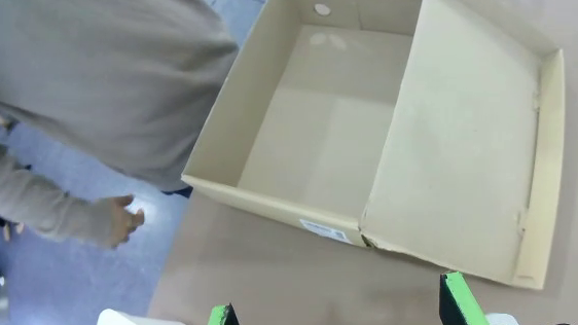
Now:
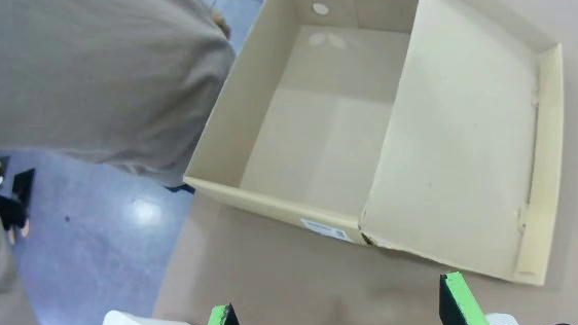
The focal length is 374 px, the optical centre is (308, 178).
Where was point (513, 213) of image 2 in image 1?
[513, 217]
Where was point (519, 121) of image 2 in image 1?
[520, 126]
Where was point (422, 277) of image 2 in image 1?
[420, 279]
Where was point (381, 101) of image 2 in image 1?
[381, 102]
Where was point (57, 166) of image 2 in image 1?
[53, 162]
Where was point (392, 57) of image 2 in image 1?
[393, 58]
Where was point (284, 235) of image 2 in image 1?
[282, 235]
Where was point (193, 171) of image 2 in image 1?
[192, 169]
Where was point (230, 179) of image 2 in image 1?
[228, 178]
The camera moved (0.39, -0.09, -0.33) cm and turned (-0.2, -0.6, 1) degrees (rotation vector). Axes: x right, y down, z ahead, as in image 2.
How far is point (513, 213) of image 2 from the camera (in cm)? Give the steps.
Same point in image 1: (513, 217)
Lens distortion: too large to triangulate
Depth by eye: about 39.8 cm
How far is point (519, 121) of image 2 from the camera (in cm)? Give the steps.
Same point in image 1: (520, 126)
Lens distortion: too large to triangulate
Depth by eye: about 41.9 cm
